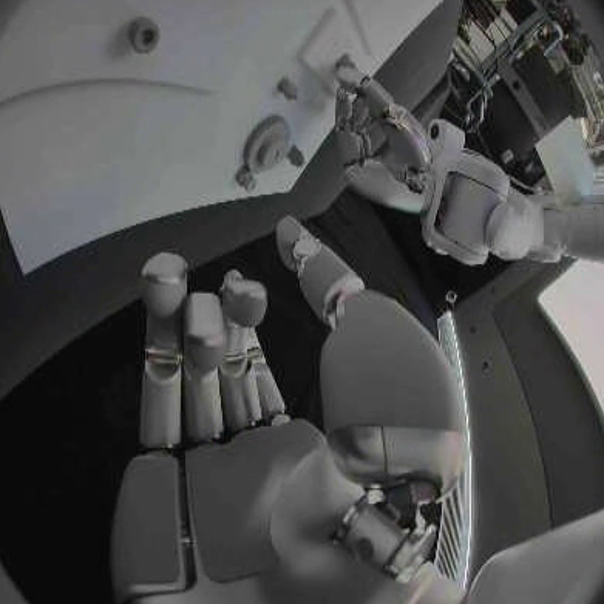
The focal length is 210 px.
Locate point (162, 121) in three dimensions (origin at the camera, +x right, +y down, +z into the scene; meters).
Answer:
(-0.094, -0.101, 0.103)

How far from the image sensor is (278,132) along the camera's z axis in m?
0.193

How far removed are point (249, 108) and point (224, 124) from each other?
2.6 cm

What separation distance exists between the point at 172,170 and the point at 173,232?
0.082 metres

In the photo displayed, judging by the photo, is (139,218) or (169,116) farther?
(139,218)

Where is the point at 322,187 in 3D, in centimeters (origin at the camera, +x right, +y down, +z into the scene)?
(5.6, -24.8, 53.1)

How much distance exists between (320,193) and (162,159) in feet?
1.611

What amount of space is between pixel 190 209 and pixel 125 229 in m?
0.076

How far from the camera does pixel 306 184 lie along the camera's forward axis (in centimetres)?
43.3

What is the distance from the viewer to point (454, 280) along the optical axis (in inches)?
84.62

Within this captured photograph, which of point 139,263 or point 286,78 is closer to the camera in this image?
point 286,78

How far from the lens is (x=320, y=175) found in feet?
1.467

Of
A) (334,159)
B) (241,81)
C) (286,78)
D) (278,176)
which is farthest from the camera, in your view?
(334,159)

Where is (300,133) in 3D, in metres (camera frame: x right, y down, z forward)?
(0.000, -0.183, 0.248)

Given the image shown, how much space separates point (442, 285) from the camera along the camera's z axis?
7.251 feet

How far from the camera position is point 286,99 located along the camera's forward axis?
6.97 inches

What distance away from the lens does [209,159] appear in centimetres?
16.9

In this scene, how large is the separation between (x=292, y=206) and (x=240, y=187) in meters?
0.247

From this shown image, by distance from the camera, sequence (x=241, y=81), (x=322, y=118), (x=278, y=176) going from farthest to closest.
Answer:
(x=278, y=176) → (x=322, y=118) → (x=241, y=81)

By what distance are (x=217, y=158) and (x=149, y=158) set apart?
73 millimetres

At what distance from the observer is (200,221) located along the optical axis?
24.0cm

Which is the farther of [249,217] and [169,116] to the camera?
[249,217]

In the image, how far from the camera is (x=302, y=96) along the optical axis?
18.8 centimetres
